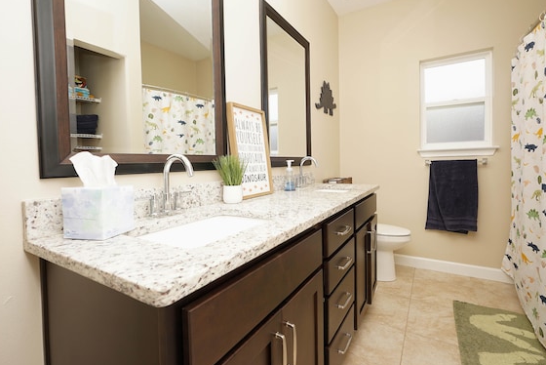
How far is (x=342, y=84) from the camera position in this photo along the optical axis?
286 centimetres

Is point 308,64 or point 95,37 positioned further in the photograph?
point 308,64

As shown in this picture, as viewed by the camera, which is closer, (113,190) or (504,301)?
(113,190)

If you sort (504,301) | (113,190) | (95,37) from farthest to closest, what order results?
(504,301) → (95,37) → (113,190)

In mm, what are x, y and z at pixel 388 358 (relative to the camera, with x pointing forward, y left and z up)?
(1449, -621, -941)

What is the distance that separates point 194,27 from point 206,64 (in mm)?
156

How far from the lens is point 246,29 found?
1.47m

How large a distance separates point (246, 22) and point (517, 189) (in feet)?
7.22

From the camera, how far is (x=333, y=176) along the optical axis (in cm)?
277

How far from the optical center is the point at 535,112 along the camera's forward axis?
1.57 m

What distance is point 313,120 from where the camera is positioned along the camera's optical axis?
2.29m

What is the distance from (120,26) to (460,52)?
8.64 feet

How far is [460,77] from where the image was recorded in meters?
2.36

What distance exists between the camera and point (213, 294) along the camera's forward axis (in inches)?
20.7

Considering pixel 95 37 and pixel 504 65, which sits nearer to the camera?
pixel 95 37

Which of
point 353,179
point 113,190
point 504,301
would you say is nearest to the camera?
point 113,190

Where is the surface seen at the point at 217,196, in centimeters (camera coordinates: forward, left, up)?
(128, 26, -6)

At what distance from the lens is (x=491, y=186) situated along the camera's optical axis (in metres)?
2.22

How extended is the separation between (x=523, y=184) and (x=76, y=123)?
2.41 meters

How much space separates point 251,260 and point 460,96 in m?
2.67

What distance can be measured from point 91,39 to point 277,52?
1175mm

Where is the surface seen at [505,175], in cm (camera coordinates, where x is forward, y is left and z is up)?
(216, -194, 6)

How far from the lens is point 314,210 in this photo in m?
1.01
